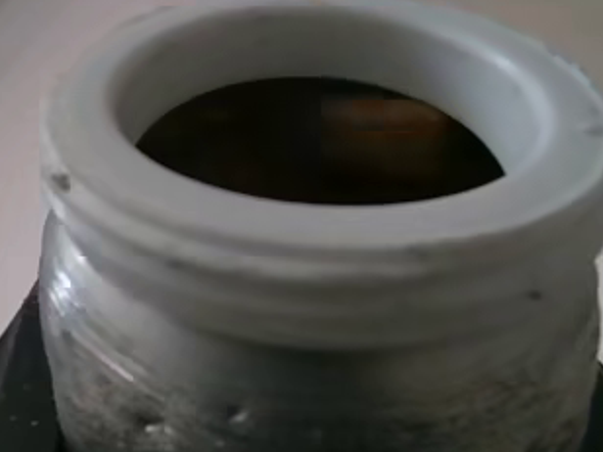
<question>How far from the camera would you say the spot at pixel column 574, row 132 is? Don't use digits.</question>
<answer>Six centimetres.</answer>
<question>What is the Euclidean distance between the spot at pixel column 233, row 102 and the spot at pixel column 310, row 188? Don't use digits.</question>
<answer>One centimetre.</answer>
<question>What's the depth to the spot at pixel column 147, row 98? Don't use digits.</question>
<answer>Six centimetres.</answer>
<question>Depth to the spot at pixel column 310, row 188, please. Don't use digits.</question>
<answer>Seven centimetres.</answer>
<question>the spot at pixel column 124, row 96 further than 4 centimetres from cam</question>
<answer>Yes.</answer>
<question>Is the spot at pixel column 233, row 102 more distant from the camera than 3 centimetres?</question>
<answer>Yes.</answer>
<question>Please tell me the depth of the spot at pixel column 355, row 361 as seen from the camera. Don't use digits.</question>
<answer>Five centimetres.</answer>
